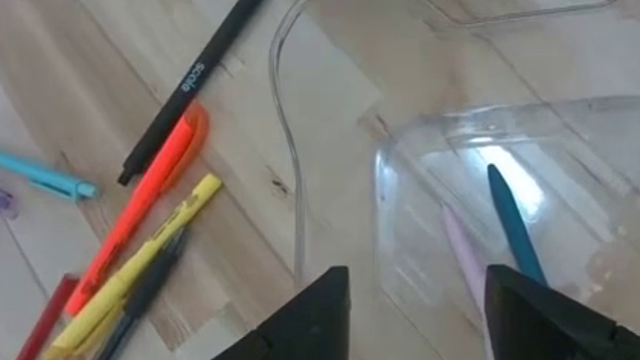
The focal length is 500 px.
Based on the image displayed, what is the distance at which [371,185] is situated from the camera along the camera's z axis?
0.251 m

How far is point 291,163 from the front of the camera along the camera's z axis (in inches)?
10.54

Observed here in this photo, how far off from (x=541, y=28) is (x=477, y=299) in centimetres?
13.8

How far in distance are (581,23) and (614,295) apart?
0.132 metres

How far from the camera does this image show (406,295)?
0.233 m

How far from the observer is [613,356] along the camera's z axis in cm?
6.0

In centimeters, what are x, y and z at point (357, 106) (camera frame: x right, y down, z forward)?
(2.0, -3.9, 26.3)

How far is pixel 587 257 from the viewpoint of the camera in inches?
8.29

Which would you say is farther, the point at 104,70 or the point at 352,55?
the point at 104,70

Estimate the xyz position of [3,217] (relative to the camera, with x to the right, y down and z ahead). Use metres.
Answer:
(-0.193, 0.023, 0.322)

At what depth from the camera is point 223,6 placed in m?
0.305

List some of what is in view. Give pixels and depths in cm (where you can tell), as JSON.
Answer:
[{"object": "clear tray", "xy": [337, 12]}, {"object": "teal pen", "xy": [514, 232], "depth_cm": 22.1}]

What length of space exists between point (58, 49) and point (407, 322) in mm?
280

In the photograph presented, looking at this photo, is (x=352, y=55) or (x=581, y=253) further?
(x=352, y=55)

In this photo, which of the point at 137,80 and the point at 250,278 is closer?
the point at 250,278

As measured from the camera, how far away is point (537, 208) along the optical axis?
222 mm

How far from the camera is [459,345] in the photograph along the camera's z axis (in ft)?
0.723

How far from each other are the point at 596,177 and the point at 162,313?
231 mm
